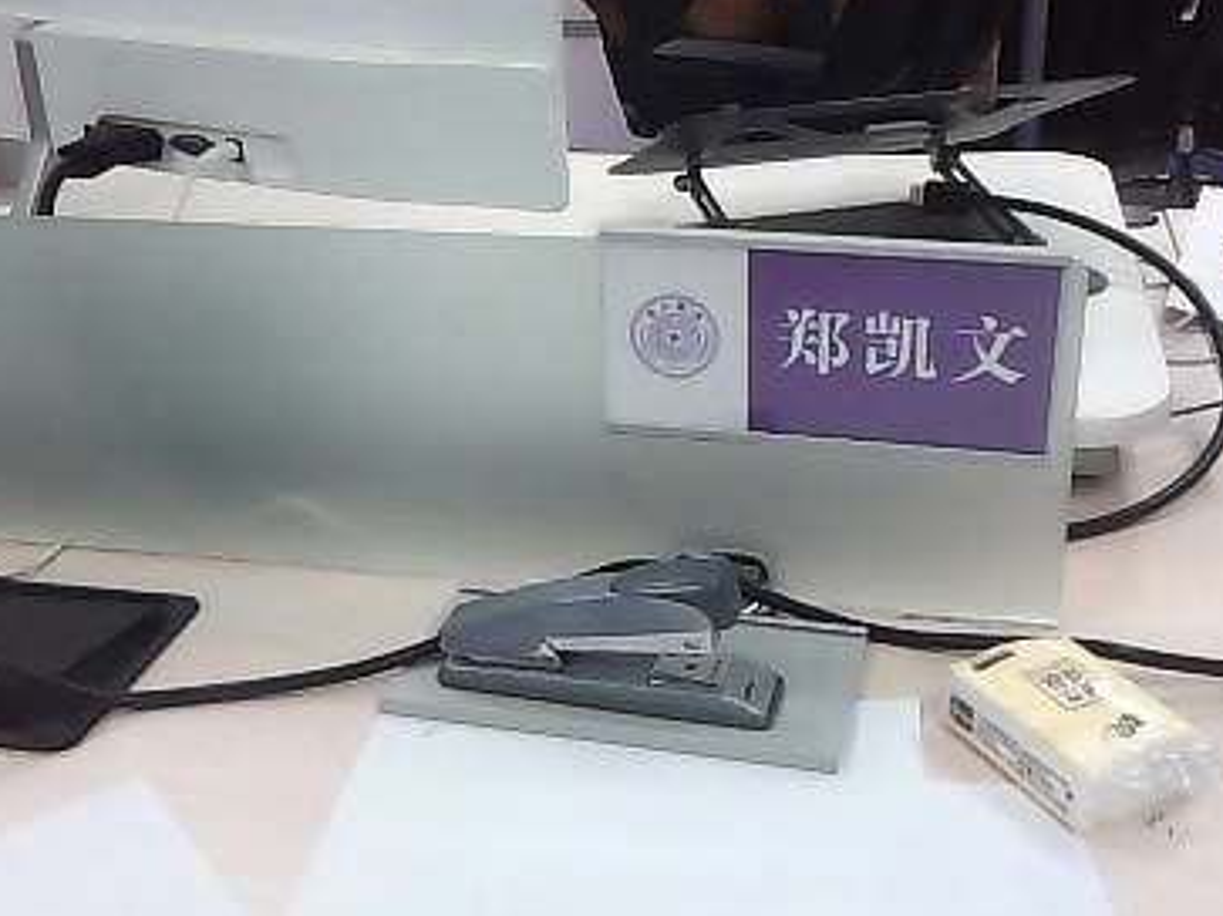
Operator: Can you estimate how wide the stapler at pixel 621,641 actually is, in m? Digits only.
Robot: 0.052
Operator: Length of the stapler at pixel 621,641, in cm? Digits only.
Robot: 11.2
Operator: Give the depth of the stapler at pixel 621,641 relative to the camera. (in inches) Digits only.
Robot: 23.0
